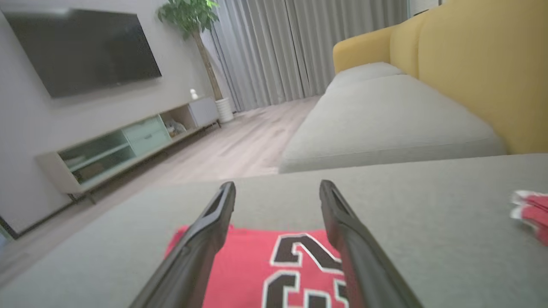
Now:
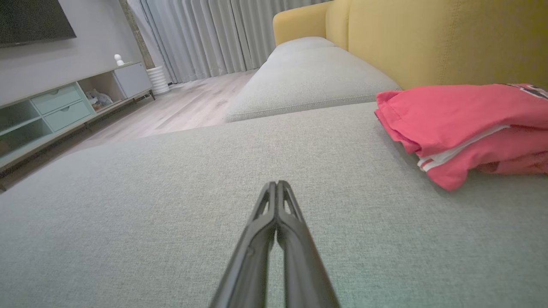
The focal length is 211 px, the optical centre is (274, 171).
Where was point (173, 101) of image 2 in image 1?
[236, 129]
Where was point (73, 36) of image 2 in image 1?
[160, 75]
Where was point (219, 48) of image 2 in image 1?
[280, 79]
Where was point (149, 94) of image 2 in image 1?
[216, 122]
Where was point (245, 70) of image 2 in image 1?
[304, 97]
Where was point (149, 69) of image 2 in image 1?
[217, 100]
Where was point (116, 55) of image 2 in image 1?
[192, 90]
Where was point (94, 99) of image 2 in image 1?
[171, 128]
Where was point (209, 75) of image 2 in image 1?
[269, 103]
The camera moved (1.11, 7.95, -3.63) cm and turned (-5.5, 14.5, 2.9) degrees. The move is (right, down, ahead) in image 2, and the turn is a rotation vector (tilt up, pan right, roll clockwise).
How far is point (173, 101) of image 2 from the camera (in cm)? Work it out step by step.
Same point in image 1: (236, 129)
Lens distortion: small
With the camera's turn undone = (236, 129) rotated by (5.5, -14.5, -2.9) degrees = (172, 106)
Shift in y = 106 − 101 = 5 px, too small to triangulate
Depth by eye ≈ 251.3 cm
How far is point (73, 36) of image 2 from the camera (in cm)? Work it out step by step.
Same point in image 1: (160, 75)
Lens distortion: too large to triangulate
Depth by eye ≈ 202.0 cm
